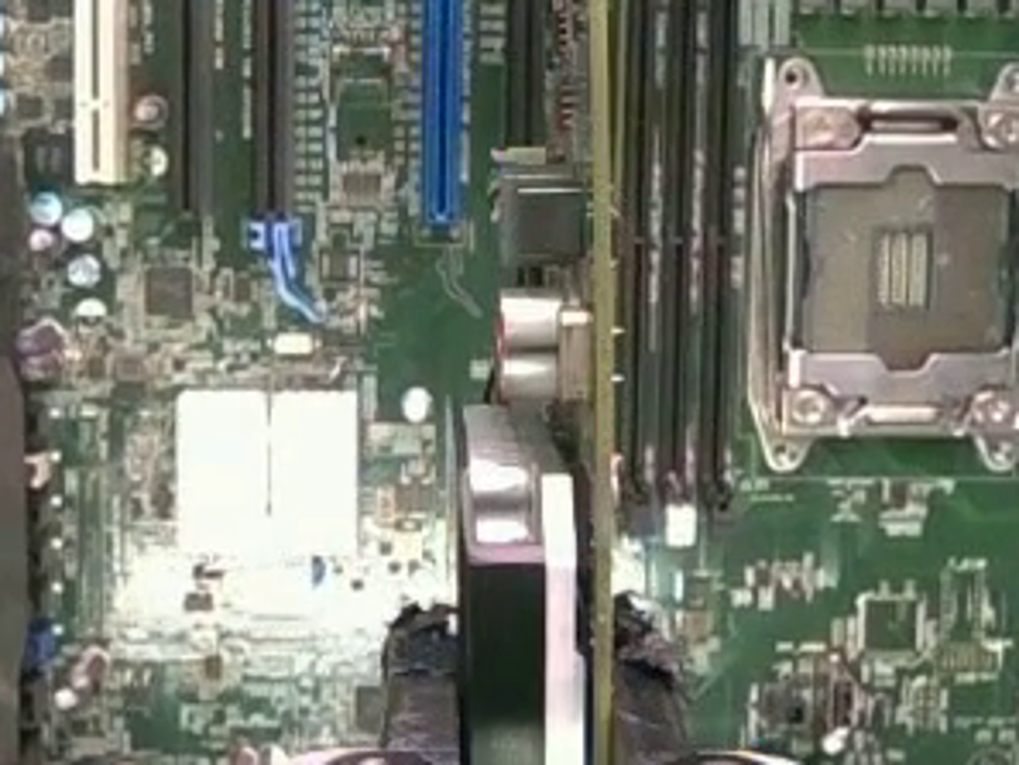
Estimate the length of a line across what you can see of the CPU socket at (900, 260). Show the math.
Physical size: about 8.3 cm
Edge pixels: (895, 434), (905, 101)
Apparent size = sqrt((905 - 895)^2 + (434 - 101)^2) = 333 px
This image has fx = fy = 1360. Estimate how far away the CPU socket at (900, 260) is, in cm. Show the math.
Depth = focal length * physical size / apparent size = 1360 * 8.3 / 333 = 33.9 cm
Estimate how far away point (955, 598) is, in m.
0.346
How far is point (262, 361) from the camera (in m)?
0.336
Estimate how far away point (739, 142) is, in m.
0.333
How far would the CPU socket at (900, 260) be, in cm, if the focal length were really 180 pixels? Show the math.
Depth = focal length * physical size / apparent size = 180 * 8.3 / 333 = 4.5 cm
